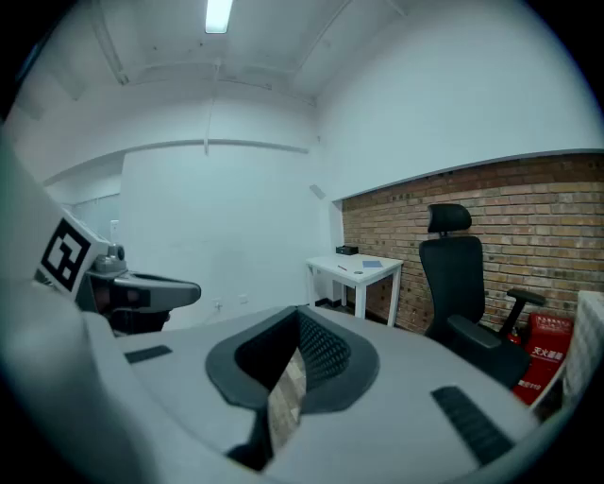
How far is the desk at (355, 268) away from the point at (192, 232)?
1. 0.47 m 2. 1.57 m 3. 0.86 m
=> 2
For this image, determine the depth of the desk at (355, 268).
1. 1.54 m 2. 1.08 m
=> 2
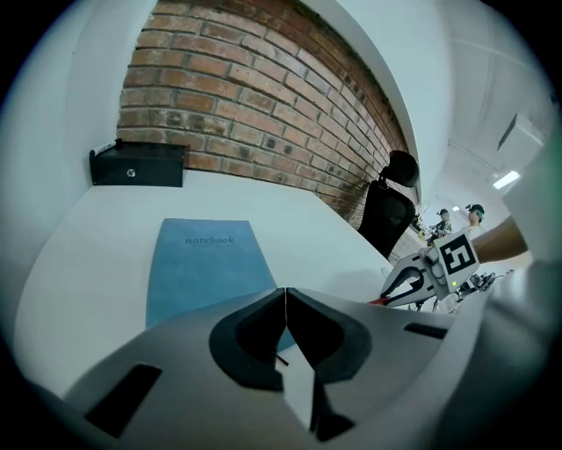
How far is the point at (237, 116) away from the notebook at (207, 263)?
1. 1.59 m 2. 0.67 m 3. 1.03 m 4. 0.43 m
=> 4
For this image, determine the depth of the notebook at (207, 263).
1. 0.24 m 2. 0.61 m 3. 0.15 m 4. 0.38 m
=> 3
